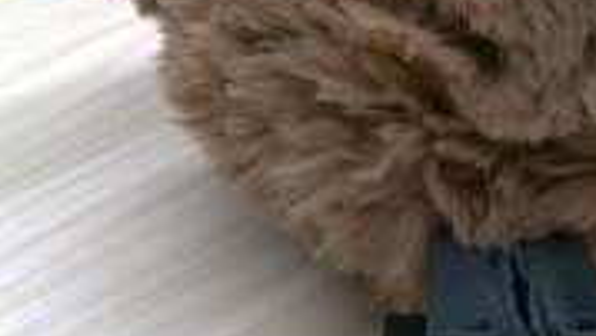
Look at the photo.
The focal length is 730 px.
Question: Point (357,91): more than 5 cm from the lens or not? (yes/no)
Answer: yes

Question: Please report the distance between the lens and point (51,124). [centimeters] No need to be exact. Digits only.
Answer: 21

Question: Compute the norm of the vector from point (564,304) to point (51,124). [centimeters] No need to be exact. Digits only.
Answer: 16

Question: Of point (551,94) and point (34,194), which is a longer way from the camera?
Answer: point (34,194)

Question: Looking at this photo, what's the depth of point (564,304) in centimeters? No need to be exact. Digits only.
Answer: 8

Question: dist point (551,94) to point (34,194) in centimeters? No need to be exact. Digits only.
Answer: 14

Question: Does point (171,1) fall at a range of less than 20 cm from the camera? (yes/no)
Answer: yes

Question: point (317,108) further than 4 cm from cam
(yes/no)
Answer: yes

